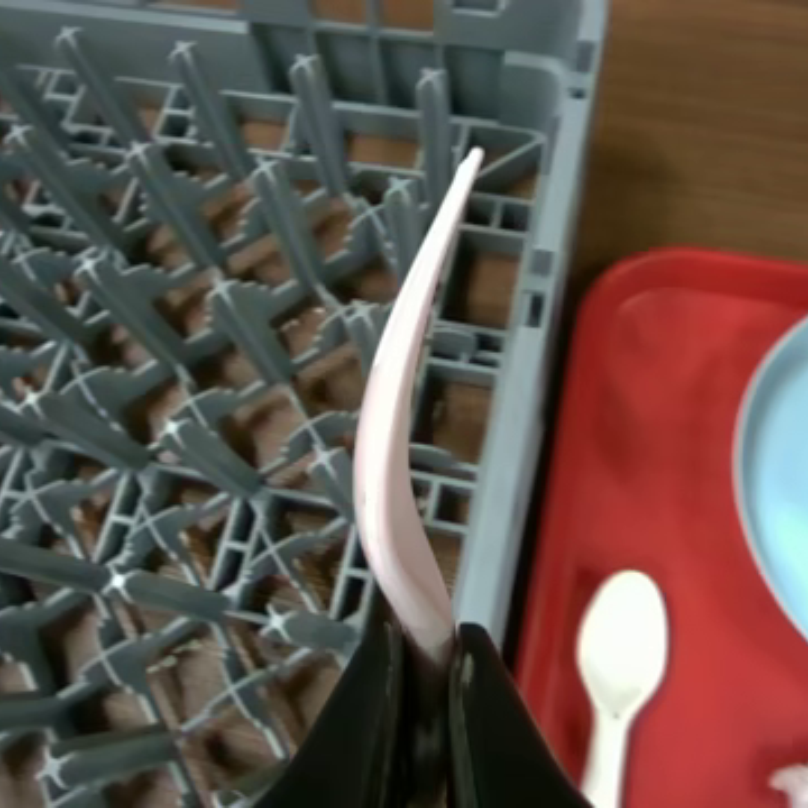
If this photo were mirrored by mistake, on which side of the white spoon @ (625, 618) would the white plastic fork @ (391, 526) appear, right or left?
Right

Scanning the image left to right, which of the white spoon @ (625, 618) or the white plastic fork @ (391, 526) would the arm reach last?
The white spoon

